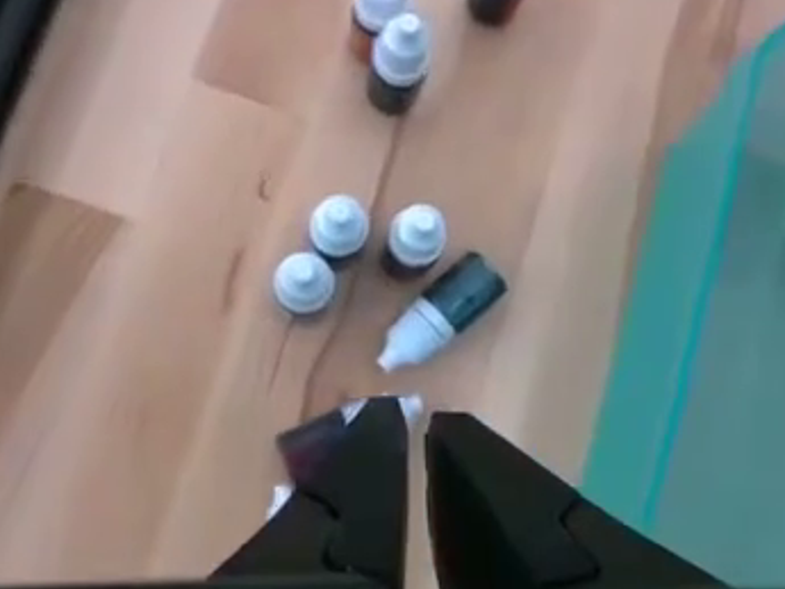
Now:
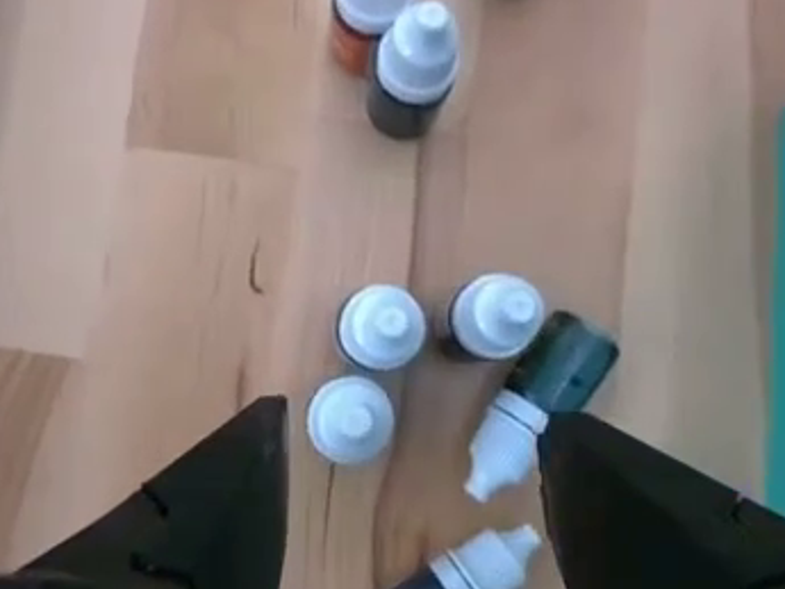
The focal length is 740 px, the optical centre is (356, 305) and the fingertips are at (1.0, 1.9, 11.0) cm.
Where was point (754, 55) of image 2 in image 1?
[659, 106]
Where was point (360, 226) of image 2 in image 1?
[343, 167]
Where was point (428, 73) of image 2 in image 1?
[403, 63]
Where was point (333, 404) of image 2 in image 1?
[294, 263]
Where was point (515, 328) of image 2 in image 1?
[422, 236]
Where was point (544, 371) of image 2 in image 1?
[449, 288]
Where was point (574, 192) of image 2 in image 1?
[504, 173]
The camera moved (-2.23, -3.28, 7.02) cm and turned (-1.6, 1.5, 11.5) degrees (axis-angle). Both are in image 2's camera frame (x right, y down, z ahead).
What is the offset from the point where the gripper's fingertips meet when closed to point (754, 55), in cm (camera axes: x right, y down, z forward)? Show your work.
In image 1: (659, 106)
Lens distortion: small
Corrected for the turn = (659, 106) rotated by (1.6, -1.5, -11.5) degrees = (592, 31)
Disparity in x = 592 - 754 = -162 px
Pixels from centre = 592 - 356 = 236 px
Depth = (focal length * move right - pixels from centre * move ahead) / disparity = (740 * (-2.23) - 236 * 7.02) / (-162) = (-1650.2 - 1656.72) / (-162) = -3306.92 / (-162) = 20.4 cm
Right of the camera ≈ 11.1 cm
Down from the camera ≈ -7.0 cm
From the fingertips = (right, down, depth) - fingertips = (11.1, -7.0, 20.4) - (1.0, 1.9, 11.0) = (10.1, -8.9, 9.4) cm
Is that point where the fingertips would close? no
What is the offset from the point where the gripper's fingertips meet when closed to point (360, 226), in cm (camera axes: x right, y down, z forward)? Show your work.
In image 1: (343, 167)
Lens distortion: small
Corrected for the turn = (343, 167) rotated by (1.6, -1.5, -11.5) degrees = (294, 153)
Disparity in y = 153 - 226 = -73 px
Pixels from centre = 153 - 305 = -152 px
Depth = (focal length * move down - pixels from centre * move ahead) / disparity = (740 * (-3.28) - (-152) * 7.02) / (-73) = (-2427.2 - (-1067.04)) / (-73) = -1360.16 / (-73) = 18.6 cm
Right of the camera = (x - centre x) * depth / focal length = (360 - 356) * 18.6 / 740 = 0.1 cm
Down from the camera = (y - centre y) * depth / focal length = (226 - 305) * 18.6 / 740 = -2.0 cm
From the fingertips = (right, down, depth) - fingertips = (0.1, -2.0, 18.6) - (1.0, 1.9, 11.0) = (-0.9, -3.9, 7.6) cm
Is that point where the fingertips would close? no
